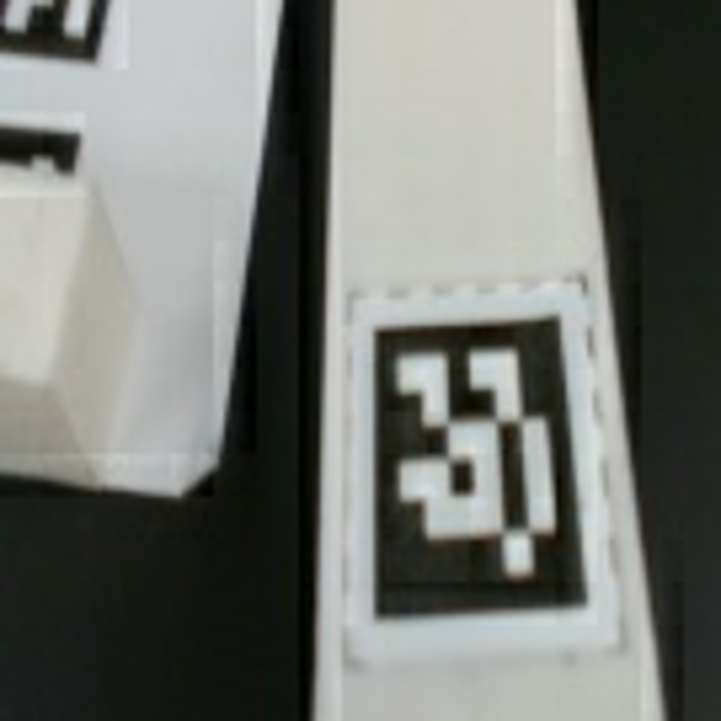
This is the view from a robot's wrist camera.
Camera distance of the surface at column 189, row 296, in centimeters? about 22.4 cm
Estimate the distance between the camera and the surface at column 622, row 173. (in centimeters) about 22.2 cm
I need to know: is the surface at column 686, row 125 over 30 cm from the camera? no
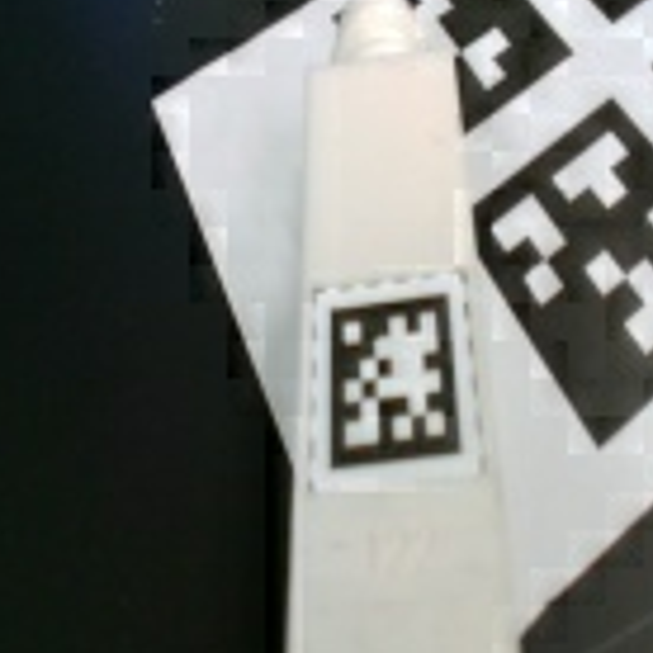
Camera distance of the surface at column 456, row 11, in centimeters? about 21.3 cm
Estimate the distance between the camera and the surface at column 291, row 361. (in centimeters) about 16.3 cm
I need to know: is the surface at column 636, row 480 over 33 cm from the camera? no
